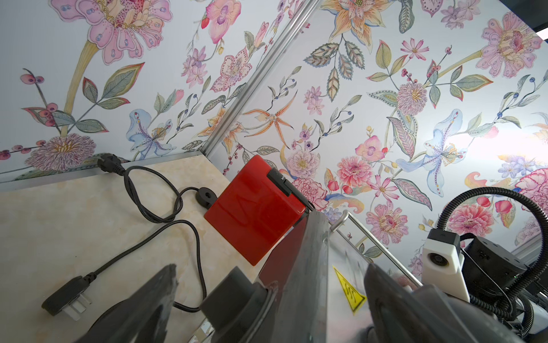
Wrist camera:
The fingertips would draw even with the plug at (109, 162) after a forward move of 282 millimetres.
To bring the tool in line with the plug at (109, 162), nudge it left.
